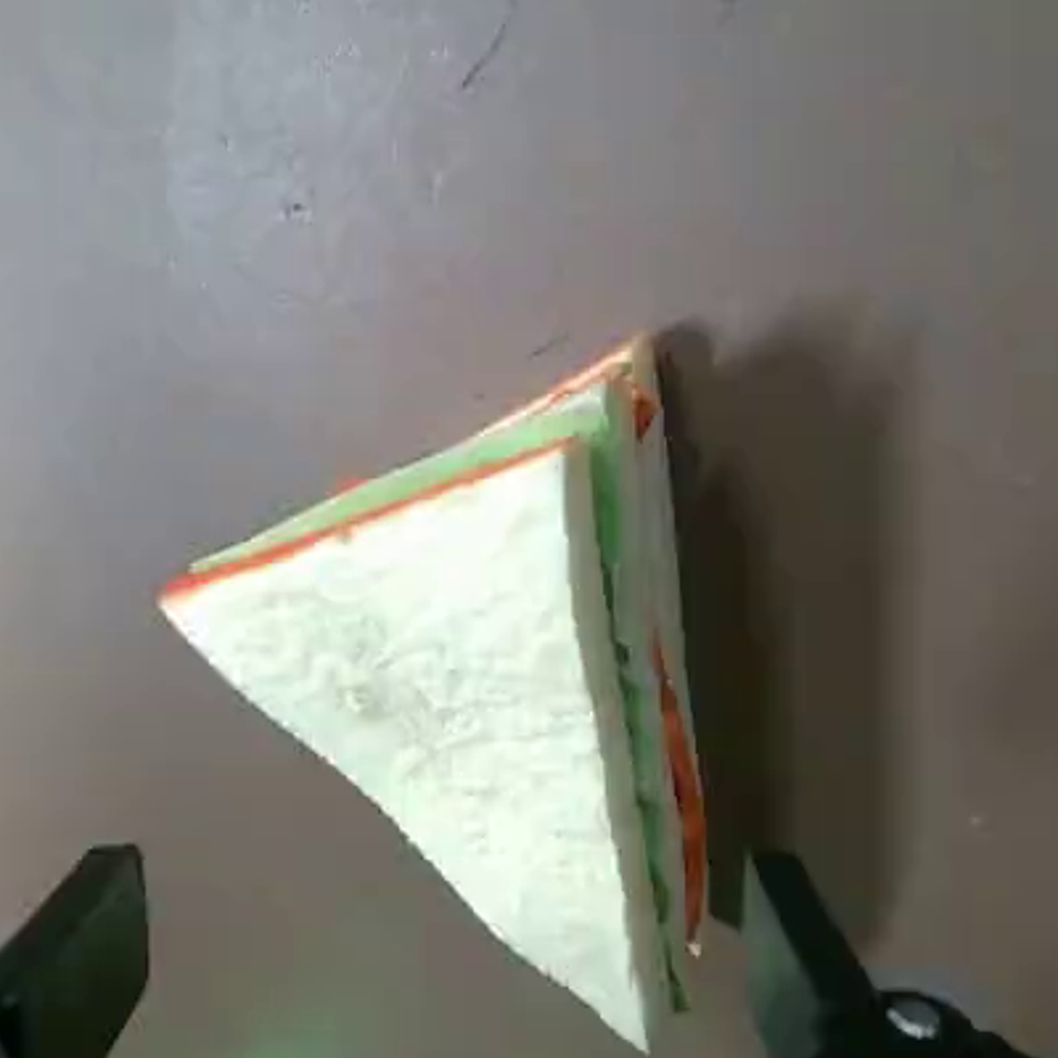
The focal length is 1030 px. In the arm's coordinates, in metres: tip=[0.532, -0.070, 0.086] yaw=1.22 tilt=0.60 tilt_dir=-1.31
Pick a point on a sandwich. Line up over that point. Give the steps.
Sandwich: pixel (456, 689)
Going straight down, the gripper lands at: (566, 724)
Offset right in the picture ~ -0.022 m
Offset up in the picture ~ 0.000 m
Picture right, in the arm's axes = (cos(yaw), sin(yaw)) = (cos(1.22), sin(1.22)) = (0.344, 0.939)
Picture up, in the arm's axes = (-sin(yaw), cos(yaw)) = (-0.939, 0.344)
Move = offset right * picture right + offset up * picture up = -0.022 * (0.344, 0.939) + 0.000 * (-0.939, 0.344) = (-0.008, -0.021) m
Target = tip + move = (0.532, -0.070) + (-0.008, -0.021) = (0.524, -0.091) m
Distance to move = sqrt((-0.008)**2 + (-0.021)**2) = 0.022 m
Lined up before the move (within 0.02 m)? 0.022 >= 0.02, so no
